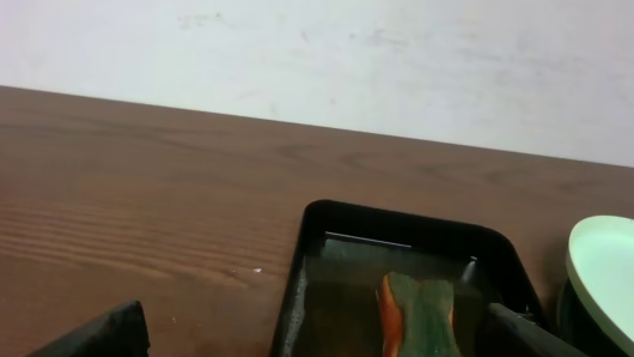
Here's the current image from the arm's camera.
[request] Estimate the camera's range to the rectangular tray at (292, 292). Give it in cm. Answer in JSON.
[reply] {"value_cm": 30.9}
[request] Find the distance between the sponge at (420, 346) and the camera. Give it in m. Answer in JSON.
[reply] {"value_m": 0.251}
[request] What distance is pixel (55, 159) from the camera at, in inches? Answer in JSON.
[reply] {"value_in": 17.2}
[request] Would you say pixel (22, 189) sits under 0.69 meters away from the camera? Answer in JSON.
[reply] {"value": true}
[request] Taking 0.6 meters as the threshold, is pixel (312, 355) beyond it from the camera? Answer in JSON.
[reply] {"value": false}
